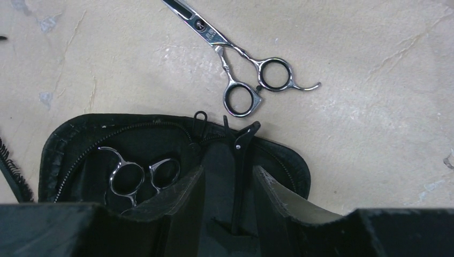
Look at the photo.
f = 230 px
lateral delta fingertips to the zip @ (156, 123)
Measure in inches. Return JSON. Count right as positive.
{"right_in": -2.1}
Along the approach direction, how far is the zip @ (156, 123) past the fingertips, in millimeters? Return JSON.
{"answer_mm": 41}
